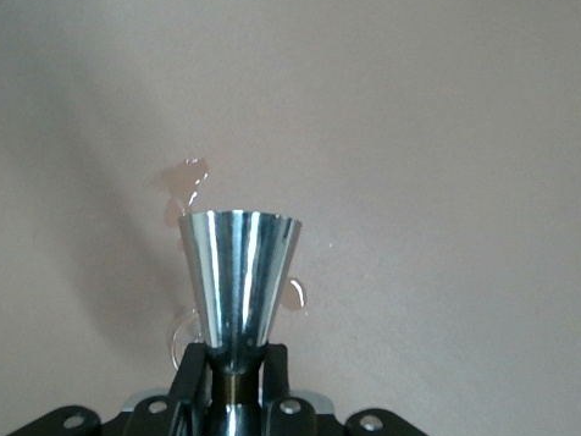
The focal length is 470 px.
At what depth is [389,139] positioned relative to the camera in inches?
14.05

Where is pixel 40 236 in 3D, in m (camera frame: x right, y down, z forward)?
(-0.175, 0.013, 0.321)

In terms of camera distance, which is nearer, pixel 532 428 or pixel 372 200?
pixel 372 200

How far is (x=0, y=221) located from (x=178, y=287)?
131 mm

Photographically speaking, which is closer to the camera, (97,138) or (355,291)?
(97,138)

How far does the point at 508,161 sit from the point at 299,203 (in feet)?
0.552

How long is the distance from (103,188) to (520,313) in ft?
1.119

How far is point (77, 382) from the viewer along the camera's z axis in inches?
13.32

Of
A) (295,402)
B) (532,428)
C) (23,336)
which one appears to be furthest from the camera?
(532,428)

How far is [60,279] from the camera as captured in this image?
1.073 ft

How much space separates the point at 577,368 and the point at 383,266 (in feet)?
0.650

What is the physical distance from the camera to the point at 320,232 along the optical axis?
0.356m

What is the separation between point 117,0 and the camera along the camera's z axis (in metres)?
0.310

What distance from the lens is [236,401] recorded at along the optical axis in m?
0.139

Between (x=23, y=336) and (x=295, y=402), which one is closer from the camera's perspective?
(x=295, y=402)

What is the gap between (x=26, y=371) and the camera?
33.1cm

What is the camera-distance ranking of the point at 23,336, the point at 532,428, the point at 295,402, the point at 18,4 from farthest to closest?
the point at 532,428, the point at 23,336, the point at 18,4, the point at 295,402

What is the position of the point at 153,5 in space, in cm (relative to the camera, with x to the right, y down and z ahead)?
(-9.4, -14.5, 31.5)

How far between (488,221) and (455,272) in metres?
0.048

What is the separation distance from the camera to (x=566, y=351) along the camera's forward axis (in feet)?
1.340

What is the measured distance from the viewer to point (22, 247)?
320 millimetres

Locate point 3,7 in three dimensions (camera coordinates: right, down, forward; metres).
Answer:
(-0.190, -0.139, 0.298)

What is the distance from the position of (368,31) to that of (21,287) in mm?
308
